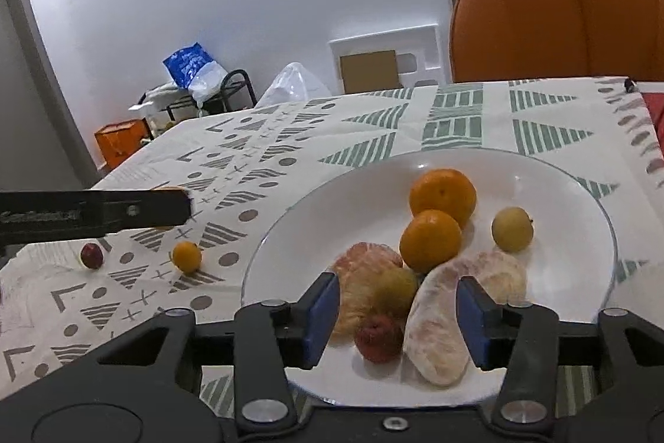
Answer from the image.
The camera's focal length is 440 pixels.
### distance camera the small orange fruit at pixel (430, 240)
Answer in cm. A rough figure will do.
24 centimetres

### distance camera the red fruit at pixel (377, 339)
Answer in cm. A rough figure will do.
21 centimetres

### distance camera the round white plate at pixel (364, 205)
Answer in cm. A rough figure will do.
31 centimetres

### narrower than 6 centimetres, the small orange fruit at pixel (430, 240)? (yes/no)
Yes

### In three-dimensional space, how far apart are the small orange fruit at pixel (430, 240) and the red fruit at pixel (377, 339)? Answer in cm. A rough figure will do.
6 centimetres

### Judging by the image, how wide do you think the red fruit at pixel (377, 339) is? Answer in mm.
24 millimetres

